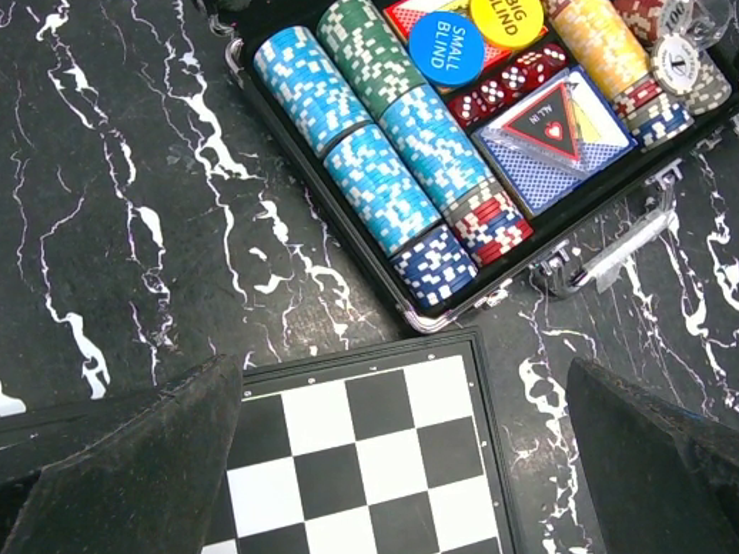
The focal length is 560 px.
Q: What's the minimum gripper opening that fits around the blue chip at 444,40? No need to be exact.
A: about 0.05 meters
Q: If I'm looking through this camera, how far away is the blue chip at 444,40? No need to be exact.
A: about 0.35 meters
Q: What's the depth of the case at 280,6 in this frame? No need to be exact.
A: about 0.32 meters
